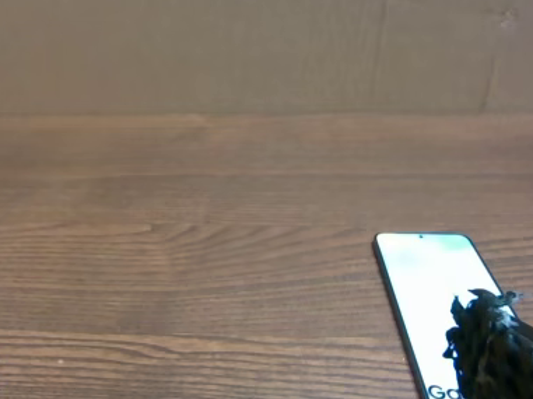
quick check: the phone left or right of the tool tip right
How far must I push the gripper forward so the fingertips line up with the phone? 7.9 inches
